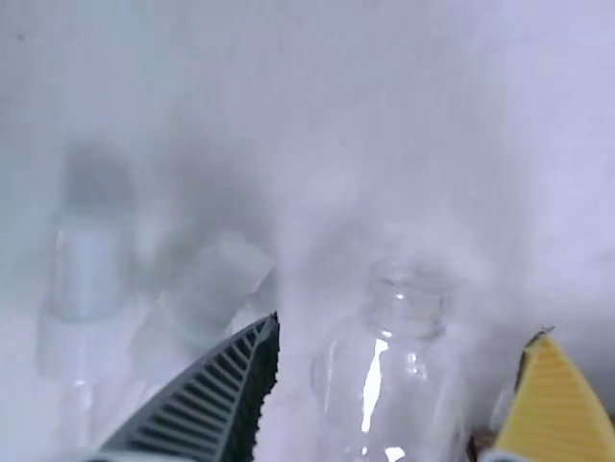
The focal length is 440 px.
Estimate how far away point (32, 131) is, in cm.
10.2
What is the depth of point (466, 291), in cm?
11.5
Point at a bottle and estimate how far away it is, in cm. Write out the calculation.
Position in the image: (389, 382)
Endpoints: (313, 360), (457, 360)
Apparent size = 457 - 313 = 144 px
Actual size ≈ 4.2 cm
Distance from the camera = focal length · actual size / apparent size = 440 · 4.2 / 144 = 12.8 cm
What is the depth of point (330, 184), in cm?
10.3
